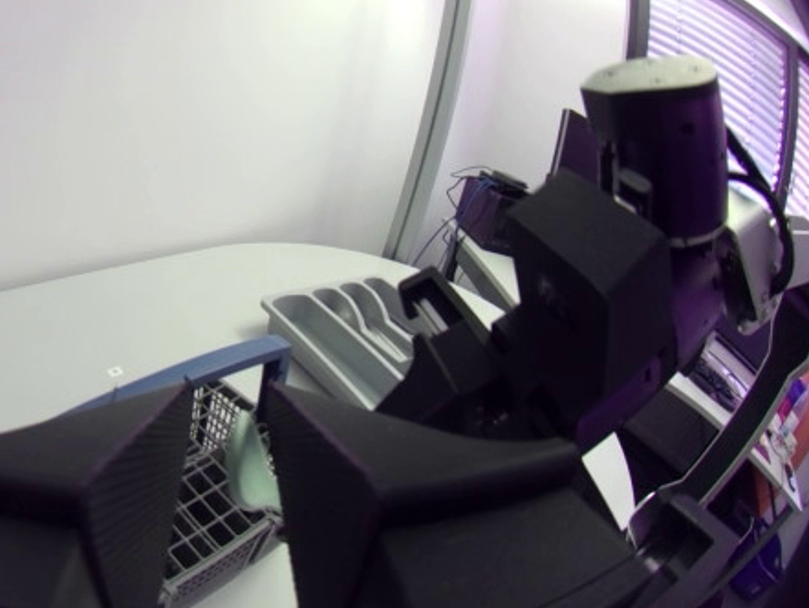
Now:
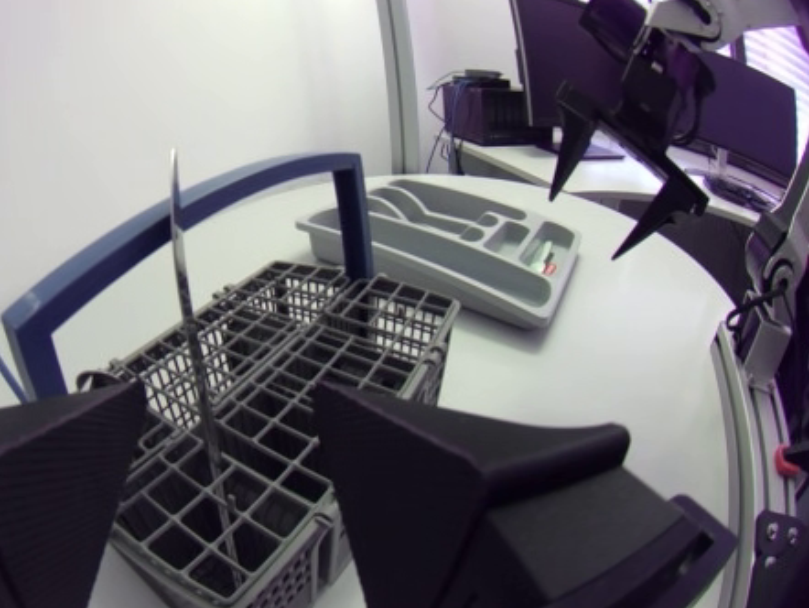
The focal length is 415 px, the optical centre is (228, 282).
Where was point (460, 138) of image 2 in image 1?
[465, 231]
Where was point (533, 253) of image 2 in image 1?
hidden
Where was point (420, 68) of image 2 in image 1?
[449, 154]
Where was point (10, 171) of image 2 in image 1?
[23, 169]
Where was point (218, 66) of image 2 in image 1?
[250, 114]
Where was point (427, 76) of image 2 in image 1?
[456, 162]
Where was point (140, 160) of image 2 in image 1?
[146, 187]
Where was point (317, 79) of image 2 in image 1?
[343, 146]
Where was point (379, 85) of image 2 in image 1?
[404, 162]
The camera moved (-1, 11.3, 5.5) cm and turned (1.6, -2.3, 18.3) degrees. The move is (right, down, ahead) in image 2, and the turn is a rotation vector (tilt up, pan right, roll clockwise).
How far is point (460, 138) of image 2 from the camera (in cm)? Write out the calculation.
Match in image 1: (465, 231)
Lens distortion: too large to triangulate
Depth ≈ 121.6 cm
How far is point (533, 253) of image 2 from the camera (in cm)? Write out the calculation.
Match in image 1: hidden, so can't triangulate
Depth ≈ 45.9 cm
